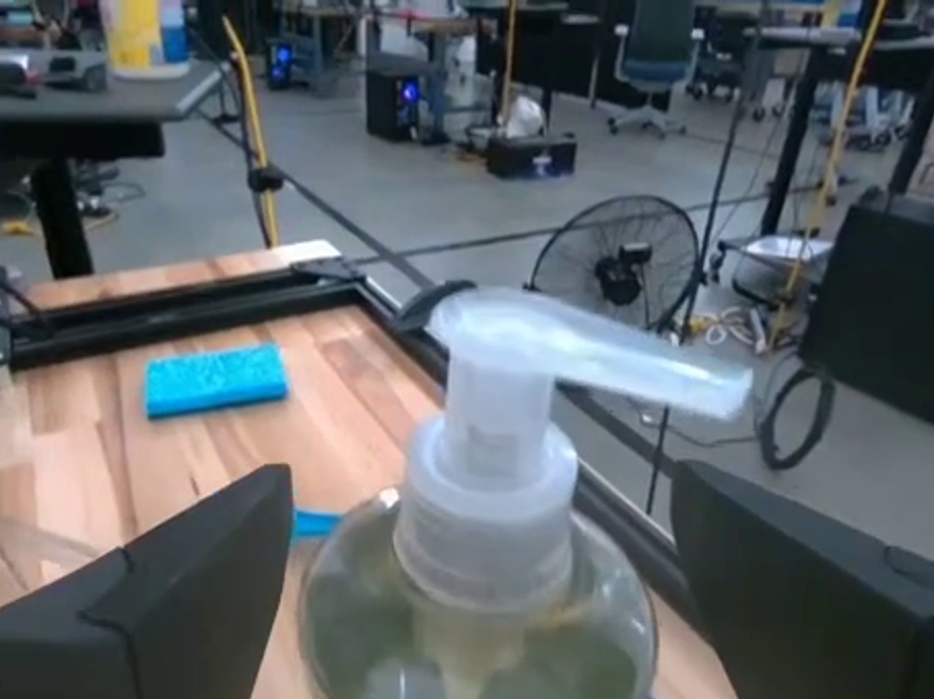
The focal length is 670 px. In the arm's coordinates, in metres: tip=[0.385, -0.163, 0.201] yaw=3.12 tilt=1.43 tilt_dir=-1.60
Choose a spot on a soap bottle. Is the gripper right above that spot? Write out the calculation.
Soap bottle: at (477, 615)
Spot straight below the gripper: (488, 488)
Offset right in the picture: about -0.003 m
Offset up in the picture: about -0.022 m
Picture right, in the arm's axes = (cos(yaw), sin(yaw)) = (cos(3.12), sin(3.12)) = (-1.000, 0.022)
Picture up, in the arm's axes = (-sin(yaw), cos(yaw)) = (-0.022, -1.000)
Move = offset right * picture right + offset up * picture up = -0.003 * (-1.000, 0.022) + (-0.022) * (-0.022, -1.000) = (0.003, 0.022) m
Target = tip + move = (0.385, -0.163) + (0.003, 0.022) = (0.388, -0.141) m
Length of the move = sqrt(0.003^2 + 0.022^2) = 0.022 m
Lined up (within 0.02 m)? 0.022 >= 0.02, so no
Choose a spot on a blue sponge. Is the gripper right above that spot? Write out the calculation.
Blue sponge: at (196, 382)
Spot straight below the gripper: (488, 488)
Offset right in the picture: about -0.178 m
Offset up in the picture: about 0.355 m
Picture right, in the arm's axes = (cos(yaw), sin(yaw)) = (cos(3.12), sin(3.12)) = (-1.000, 0.022)
Picture up, in the arm's axes = (-sin(yaw), cos(yaw)) = (-0.022, -1.000)
Move = offset right * picture right + offset up * picture up = -0.178 * (-1.000, 0.022) + 0.355 * (-0.022, -1.000) = (0.170, -0.359) m
Target = tip + move = (0.385, -0.163) + (0.170, -0.359) = (0.555, -0.522) m
Length of the move = sqrt(0.170^2 + (-0.359)^2) = 0.397 m
Lined up (within 0.02 m)? 0.397 >= 0.02, so no
